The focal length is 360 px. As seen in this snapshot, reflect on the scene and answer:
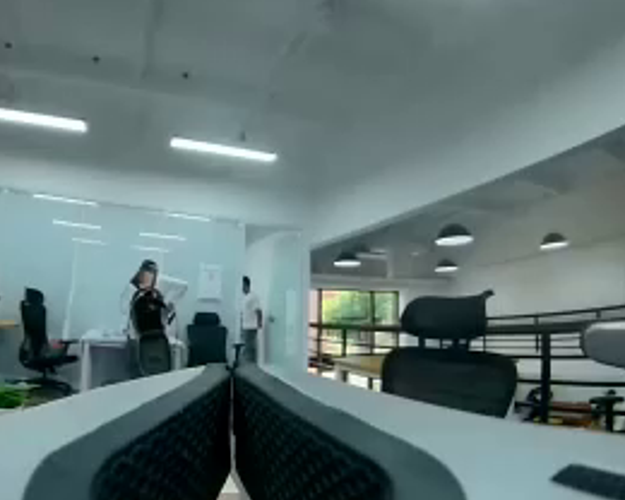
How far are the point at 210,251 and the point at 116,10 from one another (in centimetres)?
308.8

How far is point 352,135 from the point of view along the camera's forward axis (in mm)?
4774

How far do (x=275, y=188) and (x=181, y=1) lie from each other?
3.001 metres

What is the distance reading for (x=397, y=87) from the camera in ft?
13.211

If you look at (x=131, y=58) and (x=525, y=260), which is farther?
(x=525, y=260)

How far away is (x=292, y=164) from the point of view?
545.0cm

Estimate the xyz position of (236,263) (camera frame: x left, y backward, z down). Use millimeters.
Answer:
(989, -4785, 190)

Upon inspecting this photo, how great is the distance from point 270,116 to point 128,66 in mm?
1871

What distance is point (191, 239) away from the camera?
451.4cm

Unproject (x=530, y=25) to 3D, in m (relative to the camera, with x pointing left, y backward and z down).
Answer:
(-1.905, -2.573, -1.738)

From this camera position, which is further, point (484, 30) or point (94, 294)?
point (94, 294)

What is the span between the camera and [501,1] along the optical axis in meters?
2.746

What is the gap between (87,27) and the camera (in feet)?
8.933

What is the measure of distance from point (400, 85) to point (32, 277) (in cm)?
490.2

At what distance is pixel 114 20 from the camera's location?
2.696 m

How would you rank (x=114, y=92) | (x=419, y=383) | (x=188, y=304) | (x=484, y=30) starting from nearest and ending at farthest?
(x=419, y=383)
(x=484, y=30)
(x=114, y=92)
(x=188, y=304)

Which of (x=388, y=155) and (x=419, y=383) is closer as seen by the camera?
(x=419, y=383)

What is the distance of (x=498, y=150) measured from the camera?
288.2 cm

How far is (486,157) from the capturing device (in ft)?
9.773

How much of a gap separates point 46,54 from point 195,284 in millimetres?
3368

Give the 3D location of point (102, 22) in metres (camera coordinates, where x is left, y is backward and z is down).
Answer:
(1.993, -2.702, -2.226)

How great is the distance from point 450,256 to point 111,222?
6190 millimetres

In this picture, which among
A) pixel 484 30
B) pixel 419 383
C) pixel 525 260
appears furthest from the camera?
pixel 525 260
